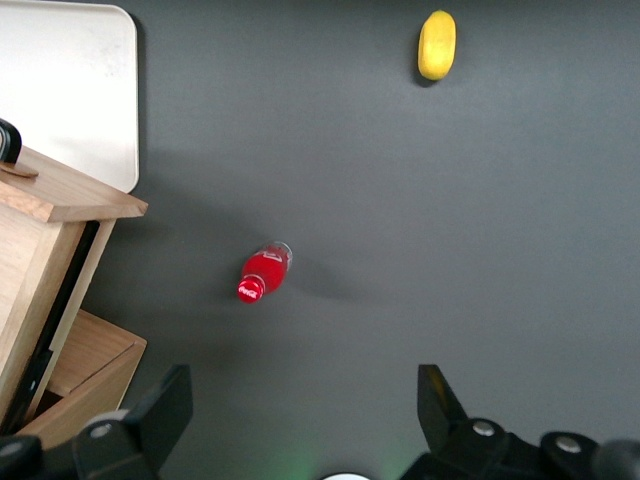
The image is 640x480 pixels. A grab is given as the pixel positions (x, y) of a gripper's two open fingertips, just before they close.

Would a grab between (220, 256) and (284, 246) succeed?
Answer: No

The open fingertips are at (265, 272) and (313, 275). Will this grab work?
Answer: No

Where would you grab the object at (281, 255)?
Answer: [[223, 283], [287, 279]]

